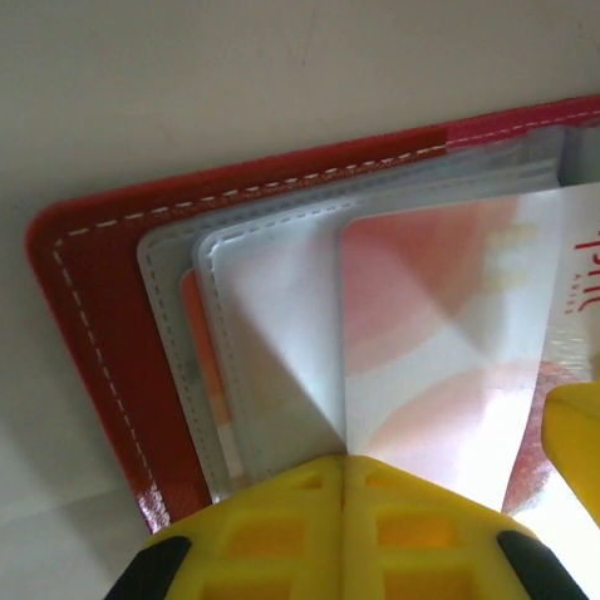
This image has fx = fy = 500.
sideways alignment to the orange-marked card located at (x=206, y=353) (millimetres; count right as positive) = -20
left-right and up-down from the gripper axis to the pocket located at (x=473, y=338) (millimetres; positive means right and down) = [22, -29]
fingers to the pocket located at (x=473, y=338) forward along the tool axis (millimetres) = 5
